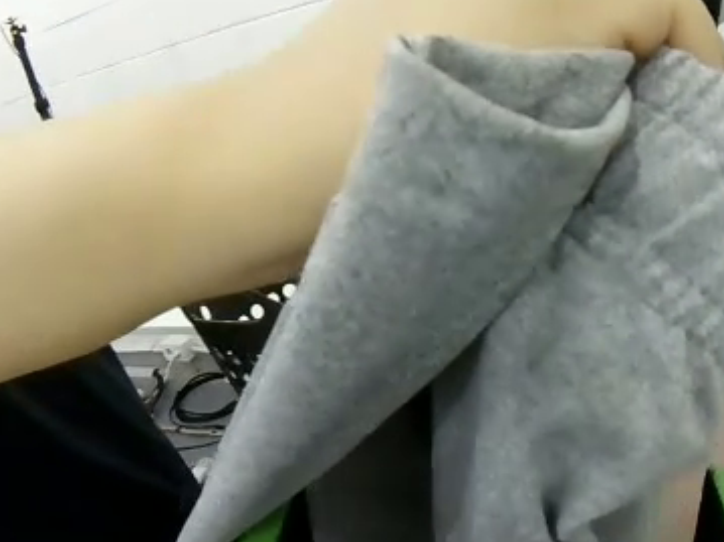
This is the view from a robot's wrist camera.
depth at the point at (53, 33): 2.057 m
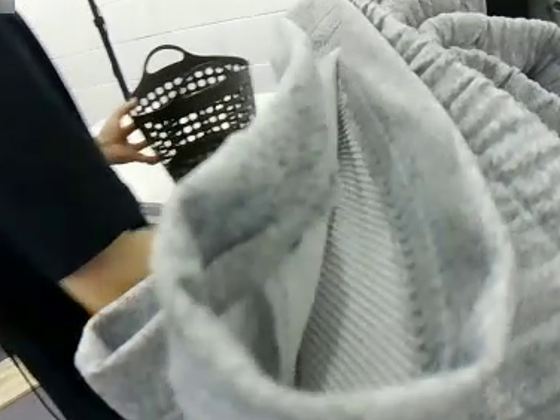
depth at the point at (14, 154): 0.401 m
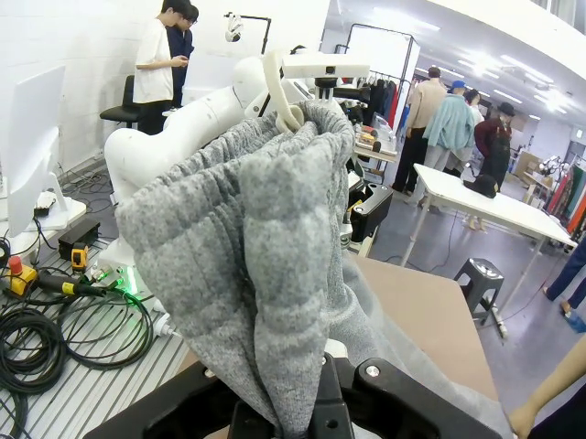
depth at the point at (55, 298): 0.651 m
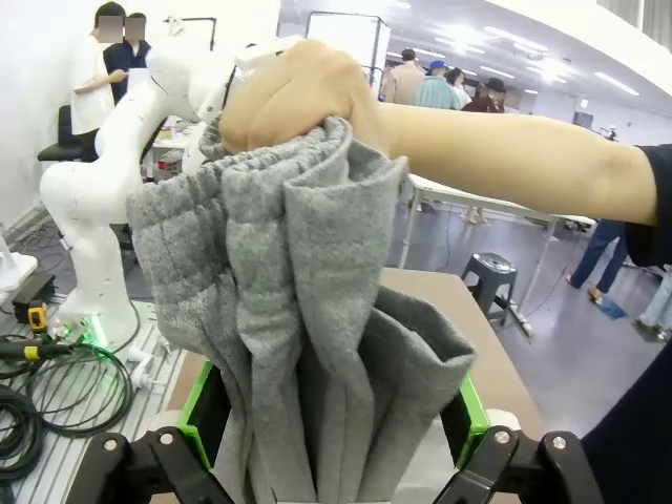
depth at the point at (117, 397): 0.617 m
